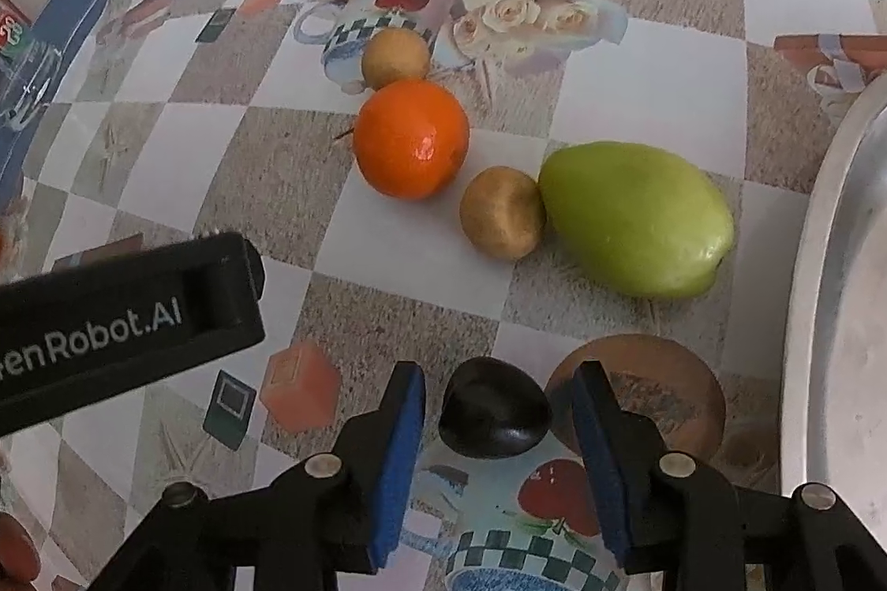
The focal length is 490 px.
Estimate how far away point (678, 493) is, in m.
0.070
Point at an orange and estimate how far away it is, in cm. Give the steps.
Location: (410, 137)
Endpoints: (411, 79), (411, 199)
Size in the image = 199 - 79 = 120 px
Actual size ≈ 3.5 cm
Distance = focal length × actual size / size in the image = 490 × 3.5 / 120 = 14.3 cm
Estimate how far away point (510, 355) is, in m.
0.137
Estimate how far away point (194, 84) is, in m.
0.202
